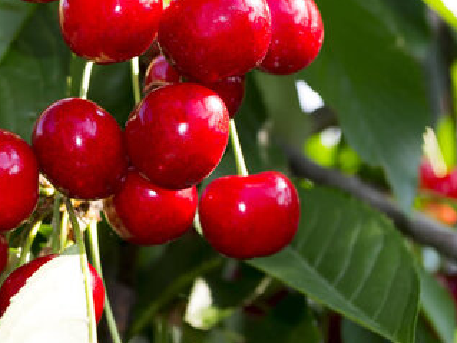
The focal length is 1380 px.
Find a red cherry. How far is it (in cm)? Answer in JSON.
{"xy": [217, 30], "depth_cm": 28.2}
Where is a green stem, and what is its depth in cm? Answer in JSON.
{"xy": [106, 297], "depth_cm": 30.5}
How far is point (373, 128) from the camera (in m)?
0.415
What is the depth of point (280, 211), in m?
0.315
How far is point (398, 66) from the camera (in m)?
0.420
